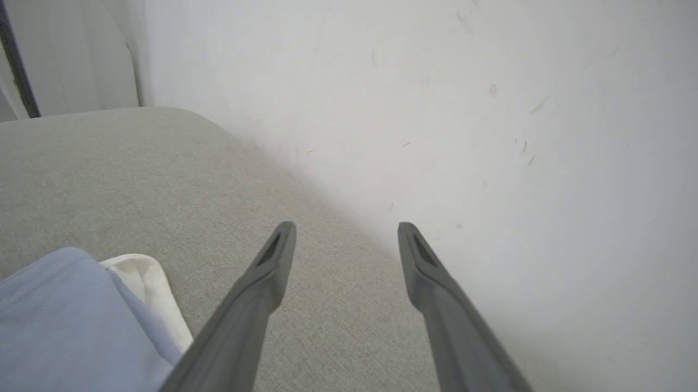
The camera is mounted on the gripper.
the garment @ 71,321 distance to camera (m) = 0.201
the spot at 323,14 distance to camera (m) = 0.501
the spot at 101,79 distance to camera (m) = 0.943
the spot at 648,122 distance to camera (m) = 0.303
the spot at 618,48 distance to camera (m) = 0.299
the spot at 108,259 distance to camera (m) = 0.250
